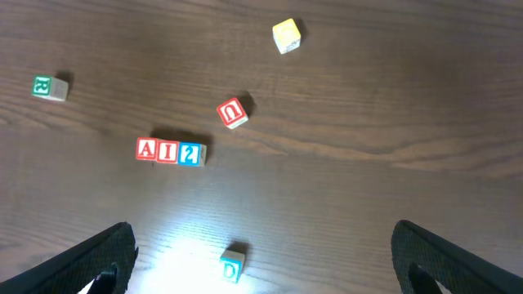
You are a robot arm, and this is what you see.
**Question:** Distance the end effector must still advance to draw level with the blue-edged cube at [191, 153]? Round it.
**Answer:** 10 inches

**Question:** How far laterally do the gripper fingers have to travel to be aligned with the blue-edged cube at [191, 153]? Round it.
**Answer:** 4 inches left

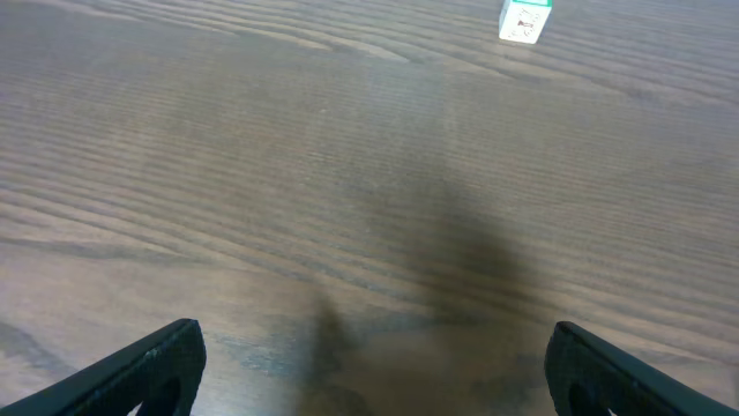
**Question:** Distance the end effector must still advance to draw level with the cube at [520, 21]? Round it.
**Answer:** 10 inches

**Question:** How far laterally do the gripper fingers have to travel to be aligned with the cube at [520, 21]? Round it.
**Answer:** 4 inches right

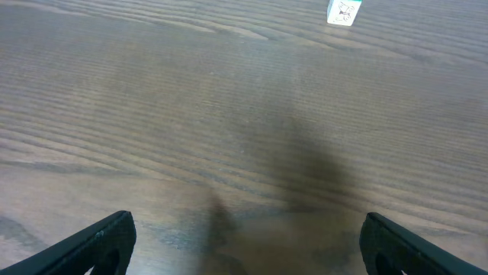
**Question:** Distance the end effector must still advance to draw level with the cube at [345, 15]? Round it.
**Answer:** 10 inches

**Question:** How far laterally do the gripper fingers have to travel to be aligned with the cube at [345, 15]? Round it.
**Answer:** 5 inches right

